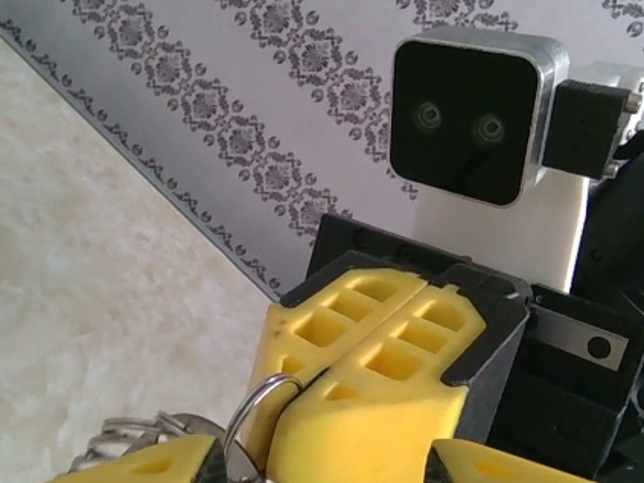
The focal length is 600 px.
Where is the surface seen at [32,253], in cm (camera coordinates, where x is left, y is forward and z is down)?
(23.1, 47.5, 1.0)

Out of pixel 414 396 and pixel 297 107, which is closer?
pixel 414 396

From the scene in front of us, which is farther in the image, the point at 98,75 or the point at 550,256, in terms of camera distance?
the point at 98,75

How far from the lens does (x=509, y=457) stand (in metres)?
0.082

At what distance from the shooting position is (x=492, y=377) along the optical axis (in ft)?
0.438

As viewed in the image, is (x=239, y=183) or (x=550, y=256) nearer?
(x=550, y=256)

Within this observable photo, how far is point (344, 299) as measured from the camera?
0.486 ft

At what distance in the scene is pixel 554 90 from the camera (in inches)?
6.02

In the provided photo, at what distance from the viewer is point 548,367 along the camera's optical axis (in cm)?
17.1

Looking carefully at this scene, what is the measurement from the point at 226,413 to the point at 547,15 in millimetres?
482

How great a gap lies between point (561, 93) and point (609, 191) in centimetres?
8.9

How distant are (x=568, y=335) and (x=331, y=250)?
75mm

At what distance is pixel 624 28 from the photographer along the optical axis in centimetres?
57.3

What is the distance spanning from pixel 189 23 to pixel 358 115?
0.218 m

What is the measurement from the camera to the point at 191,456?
8.2 cm

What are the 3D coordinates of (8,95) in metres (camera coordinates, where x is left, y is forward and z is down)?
(0.307, 0.582, -0.143)

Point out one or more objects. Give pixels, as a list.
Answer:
- ring [242, 412]

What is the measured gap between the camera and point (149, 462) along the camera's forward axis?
8.1 cm
